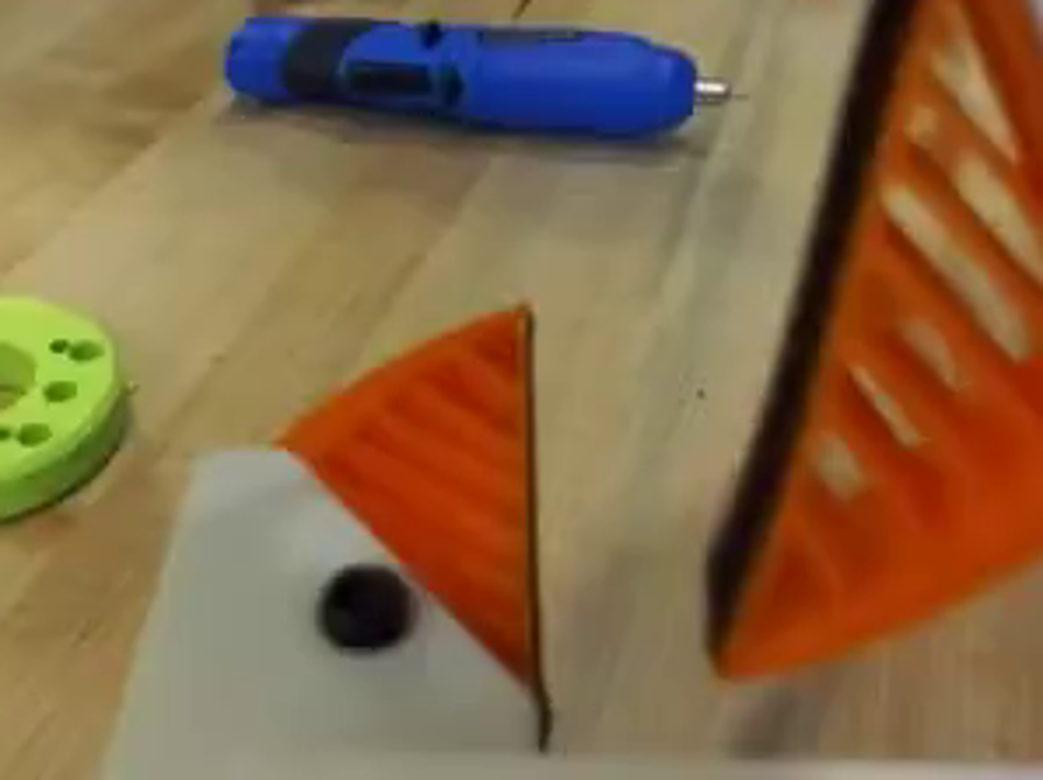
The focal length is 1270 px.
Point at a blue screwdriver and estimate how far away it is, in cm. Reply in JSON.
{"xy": [533, 82], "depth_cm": 53.9}
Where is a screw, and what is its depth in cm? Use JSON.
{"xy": [365, 613], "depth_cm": 11.1}
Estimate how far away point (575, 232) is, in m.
0.51
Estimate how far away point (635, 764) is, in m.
0.09
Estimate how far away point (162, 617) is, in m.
0.11
